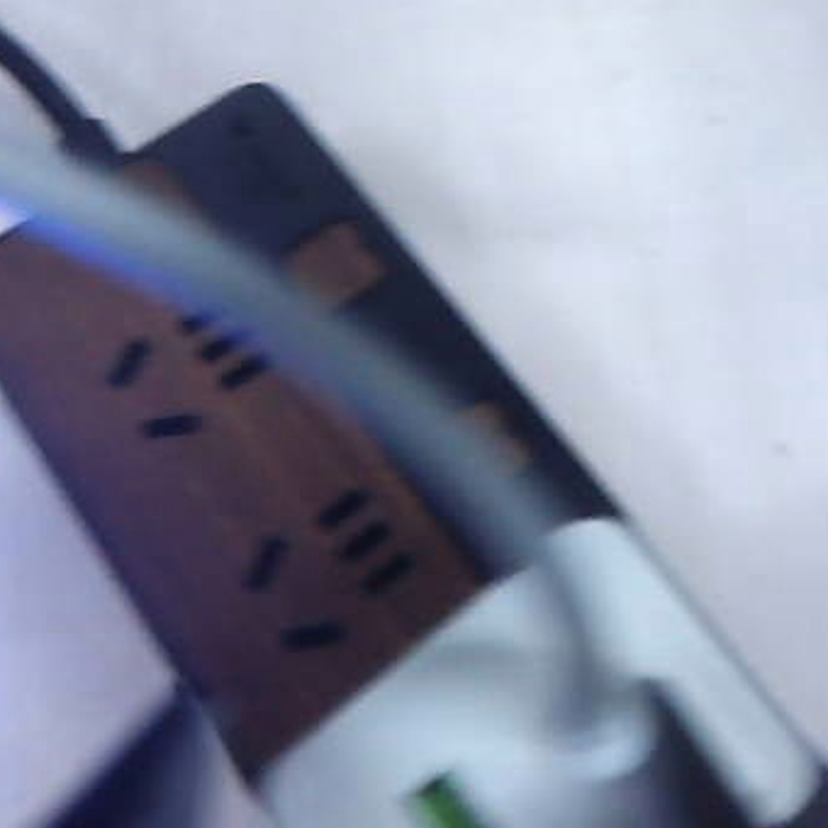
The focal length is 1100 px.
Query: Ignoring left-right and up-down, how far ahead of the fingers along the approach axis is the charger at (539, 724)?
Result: 4.0 centimeters
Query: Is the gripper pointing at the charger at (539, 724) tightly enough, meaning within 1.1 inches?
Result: no
